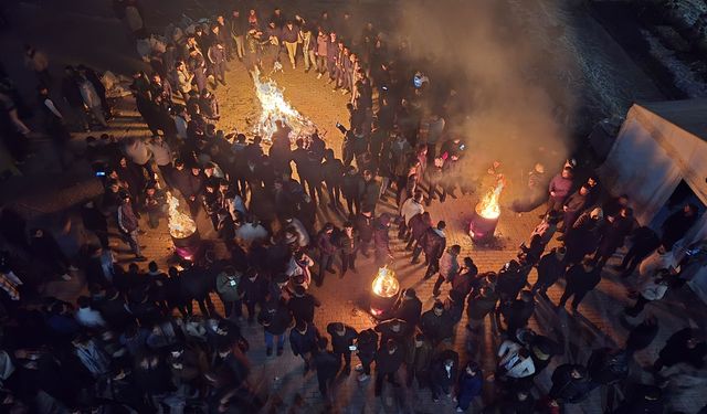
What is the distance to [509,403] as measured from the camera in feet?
21.1

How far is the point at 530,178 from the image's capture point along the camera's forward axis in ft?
35.6

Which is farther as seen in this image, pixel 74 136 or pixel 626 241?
pixel 74 136

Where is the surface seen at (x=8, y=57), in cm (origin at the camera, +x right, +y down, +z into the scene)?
(-1185, -512, 1585)

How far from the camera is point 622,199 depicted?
9.59 m

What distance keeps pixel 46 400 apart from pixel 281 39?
463 inches

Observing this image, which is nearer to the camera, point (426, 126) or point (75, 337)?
point (75, 337)

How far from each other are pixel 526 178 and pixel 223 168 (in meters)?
7.80

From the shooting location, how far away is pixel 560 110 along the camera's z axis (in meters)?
14.5

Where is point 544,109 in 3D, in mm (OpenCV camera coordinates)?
(6250, -3188, 15141)

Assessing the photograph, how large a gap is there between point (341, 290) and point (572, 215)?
207 inches

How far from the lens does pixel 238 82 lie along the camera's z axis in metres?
15.4

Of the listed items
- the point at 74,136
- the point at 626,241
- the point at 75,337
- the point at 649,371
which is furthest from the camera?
the point at 74,136

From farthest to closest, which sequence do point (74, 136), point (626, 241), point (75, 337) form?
point (74, 136), point (626, 241), point (75, 337)

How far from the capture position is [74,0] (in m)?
19.1

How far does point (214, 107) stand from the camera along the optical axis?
43.0 ft

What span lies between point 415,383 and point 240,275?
3614 mm

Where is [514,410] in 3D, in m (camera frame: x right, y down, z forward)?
(2.24, 2.83, 6.43)

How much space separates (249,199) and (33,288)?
4703 millimetres

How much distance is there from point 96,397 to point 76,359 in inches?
28.7

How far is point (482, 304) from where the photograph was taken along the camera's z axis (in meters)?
7.96

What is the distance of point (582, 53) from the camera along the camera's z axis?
1772 centimetres
